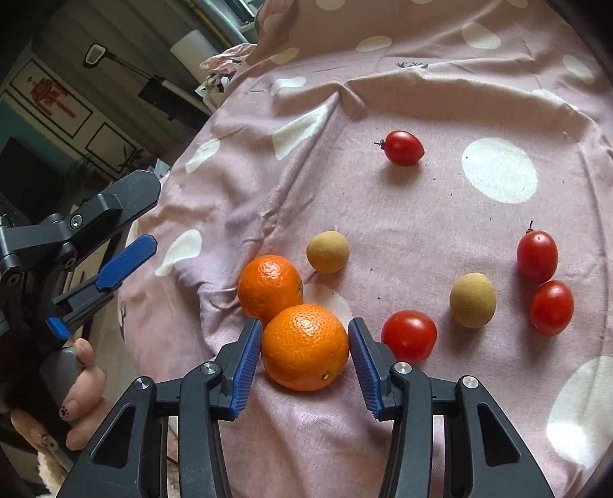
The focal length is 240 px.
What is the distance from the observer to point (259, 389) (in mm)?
107

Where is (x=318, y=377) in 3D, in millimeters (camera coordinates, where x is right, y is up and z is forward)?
(6, -53, 101)

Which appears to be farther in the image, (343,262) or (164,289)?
(164,289)

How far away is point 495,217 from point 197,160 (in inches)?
14.68

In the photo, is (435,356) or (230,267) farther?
(230,267)

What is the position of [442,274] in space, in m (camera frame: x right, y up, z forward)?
(0.080, -0.007, 0.122)

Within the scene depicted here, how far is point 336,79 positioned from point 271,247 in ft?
0.890

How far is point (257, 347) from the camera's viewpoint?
105mm

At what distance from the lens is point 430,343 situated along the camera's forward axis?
9.5 cm

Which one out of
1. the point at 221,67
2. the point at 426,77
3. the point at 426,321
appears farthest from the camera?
the point at 221,67

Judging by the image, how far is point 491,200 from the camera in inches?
4.73

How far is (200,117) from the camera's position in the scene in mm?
1025

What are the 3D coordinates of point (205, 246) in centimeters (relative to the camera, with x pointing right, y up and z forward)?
(-10.2, 1.6, 22.5)

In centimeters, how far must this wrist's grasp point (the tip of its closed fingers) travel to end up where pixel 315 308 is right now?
2.0

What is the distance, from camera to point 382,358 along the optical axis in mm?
84

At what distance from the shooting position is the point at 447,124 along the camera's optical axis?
15.6 cm

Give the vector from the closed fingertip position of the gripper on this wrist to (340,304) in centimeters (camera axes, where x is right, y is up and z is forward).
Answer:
(2.0, 1.1, 1.4)

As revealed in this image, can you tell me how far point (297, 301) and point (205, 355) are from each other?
0.096 metres

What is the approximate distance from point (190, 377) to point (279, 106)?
30.8 centimetres

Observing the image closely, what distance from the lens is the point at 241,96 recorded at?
0.355 m

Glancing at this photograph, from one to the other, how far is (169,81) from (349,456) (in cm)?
145.8

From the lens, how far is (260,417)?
112mm

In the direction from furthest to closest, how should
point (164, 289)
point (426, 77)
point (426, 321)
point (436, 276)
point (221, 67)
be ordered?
point (221, 67)
point (164, 289)
point (426, 77)
point (436, 276)
point (426, 321)

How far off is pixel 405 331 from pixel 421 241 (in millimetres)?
63

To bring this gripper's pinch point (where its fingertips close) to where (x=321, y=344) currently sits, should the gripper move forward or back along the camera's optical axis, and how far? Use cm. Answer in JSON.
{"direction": "back", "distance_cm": 2.7}

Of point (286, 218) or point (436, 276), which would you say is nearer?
point (436, 276)

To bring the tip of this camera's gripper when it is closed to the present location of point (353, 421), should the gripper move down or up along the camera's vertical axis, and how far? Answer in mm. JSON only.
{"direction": "down", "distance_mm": 36}
